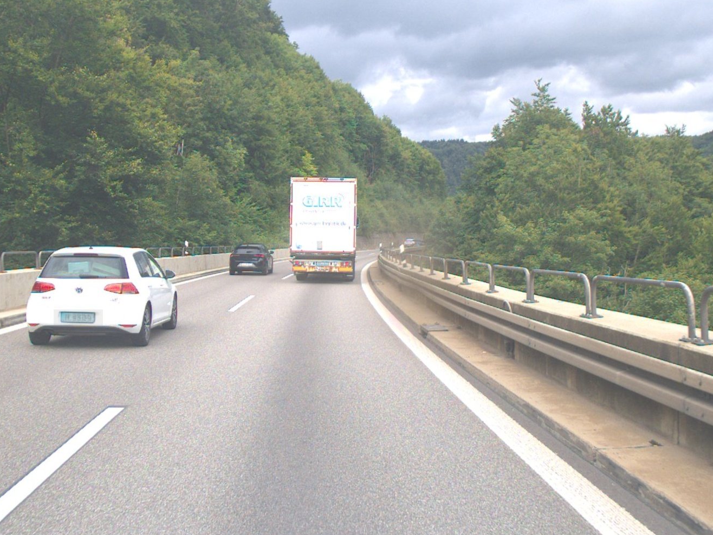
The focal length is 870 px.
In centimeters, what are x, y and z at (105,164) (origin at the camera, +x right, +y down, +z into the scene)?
(-1019, -399, 3510)

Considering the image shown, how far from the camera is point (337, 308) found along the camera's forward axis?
21185mm

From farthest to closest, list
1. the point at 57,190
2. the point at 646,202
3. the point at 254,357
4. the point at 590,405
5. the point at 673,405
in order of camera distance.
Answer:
the point at 646,202
the point at 57,190
the point at 254,357
the point at 590,405
the point at 673,405

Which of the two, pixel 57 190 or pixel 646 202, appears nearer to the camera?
pixel 57 190

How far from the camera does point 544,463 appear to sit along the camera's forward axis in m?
6.28

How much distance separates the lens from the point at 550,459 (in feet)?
21.2

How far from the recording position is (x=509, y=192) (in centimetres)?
7311

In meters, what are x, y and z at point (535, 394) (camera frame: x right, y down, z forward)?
(1.75, 1.19, 8.72)

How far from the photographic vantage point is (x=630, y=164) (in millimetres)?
76665

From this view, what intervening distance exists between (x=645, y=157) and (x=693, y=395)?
230 ft

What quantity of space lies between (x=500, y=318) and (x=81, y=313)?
5.56 metres

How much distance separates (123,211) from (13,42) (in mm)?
9429

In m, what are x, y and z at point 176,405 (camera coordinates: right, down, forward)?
(-1.70, 1.24, 8.22)

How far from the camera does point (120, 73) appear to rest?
39.4 metres

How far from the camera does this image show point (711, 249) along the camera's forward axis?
62.1 metres

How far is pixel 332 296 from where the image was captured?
25508mm

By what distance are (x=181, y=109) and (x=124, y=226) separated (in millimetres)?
23926

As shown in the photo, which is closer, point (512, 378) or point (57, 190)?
point (512, 378)

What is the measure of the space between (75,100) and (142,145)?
3.55 metres

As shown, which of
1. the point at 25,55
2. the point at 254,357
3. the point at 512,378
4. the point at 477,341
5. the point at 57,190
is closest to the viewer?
the point at 512,378

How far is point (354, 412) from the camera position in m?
8.05

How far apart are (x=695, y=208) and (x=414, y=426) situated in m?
70.5

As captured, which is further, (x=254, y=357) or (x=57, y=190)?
(x=57, y=190)
